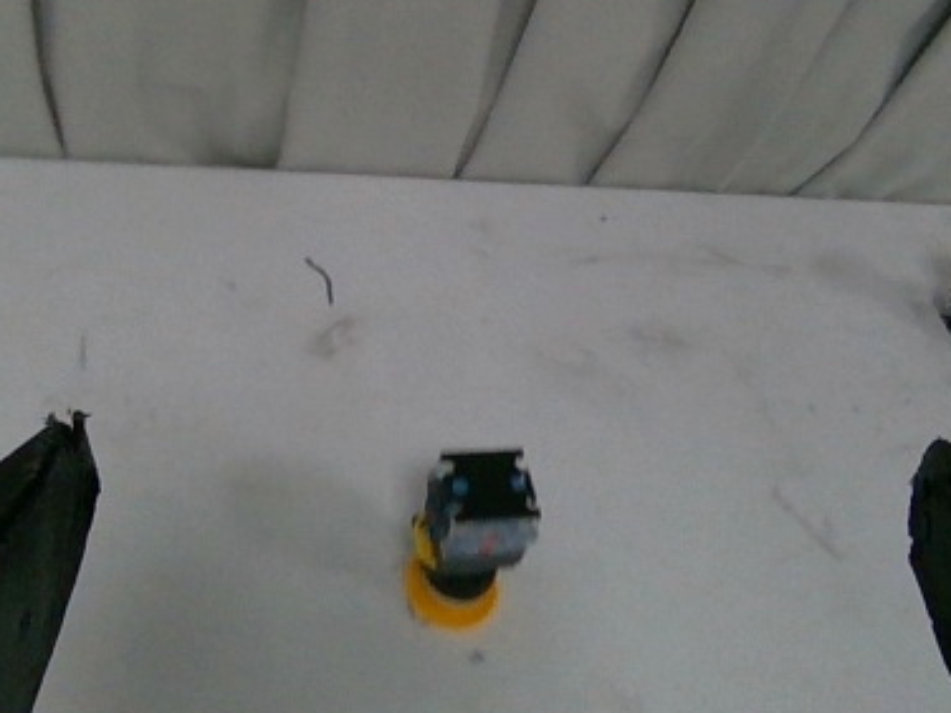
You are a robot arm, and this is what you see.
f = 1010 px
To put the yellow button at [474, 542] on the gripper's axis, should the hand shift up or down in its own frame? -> down
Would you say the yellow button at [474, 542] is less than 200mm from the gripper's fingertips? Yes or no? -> no
